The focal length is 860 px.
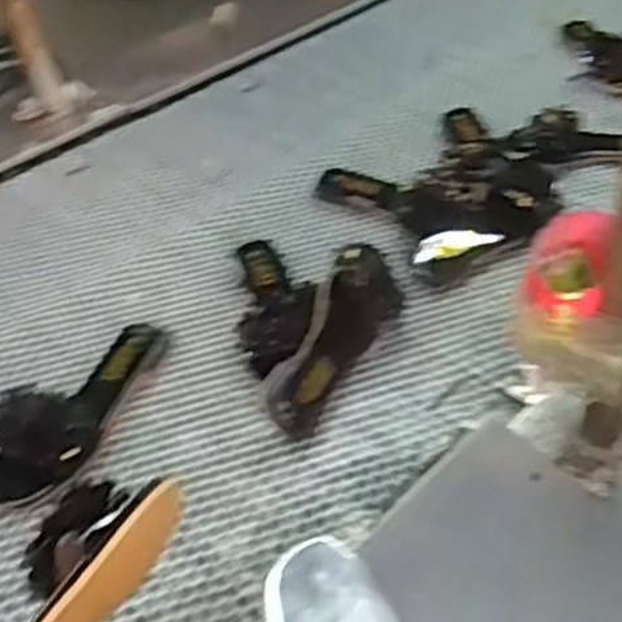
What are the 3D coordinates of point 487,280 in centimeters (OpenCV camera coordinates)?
(20.1, -3.5, 97.3)

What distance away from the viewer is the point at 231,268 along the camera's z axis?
1039 mm

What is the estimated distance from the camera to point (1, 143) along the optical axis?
1.323m

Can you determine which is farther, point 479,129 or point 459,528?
point 479,129

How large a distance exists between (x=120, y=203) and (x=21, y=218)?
128mm

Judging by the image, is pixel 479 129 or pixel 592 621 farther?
pixel 479 129

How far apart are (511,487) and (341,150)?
629 mm

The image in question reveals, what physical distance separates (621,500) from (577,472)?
1.73 inches

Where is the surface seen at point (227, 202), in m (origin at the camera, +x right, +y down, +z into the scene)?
(-0.111, -0.145, 1.142)

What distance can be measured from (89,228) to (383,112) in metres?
0.466

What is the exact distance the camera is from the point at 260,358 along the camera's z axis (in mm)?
894

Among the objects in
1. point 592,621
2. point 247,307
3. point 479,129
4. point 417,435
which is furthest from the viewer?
point 479,129

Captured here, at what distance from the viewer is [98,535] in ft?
1.928

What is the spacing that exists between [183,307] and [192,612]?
0.382 m

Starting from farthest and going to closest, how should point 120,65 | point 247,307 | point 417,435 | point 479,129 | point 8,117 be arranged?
point 120,65
point 8,117
point 479,129
point 247,307
point 417,435

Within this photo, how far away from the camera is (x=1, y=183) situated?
123.9 cm

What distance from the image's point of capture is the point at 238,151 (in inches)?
48.50

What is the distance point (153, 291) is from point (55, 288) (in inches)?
4.70

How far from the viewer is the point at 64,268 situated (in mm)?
1066

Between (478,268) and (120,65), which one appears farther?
(120,65)

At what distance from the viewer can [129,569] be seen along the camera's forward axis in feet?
1.997

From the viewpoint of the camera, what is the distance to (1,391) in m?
0.927

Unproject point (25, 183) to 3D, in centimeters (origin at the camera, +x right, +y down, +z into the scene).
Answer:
(-40.2, -18.0, 122.5)
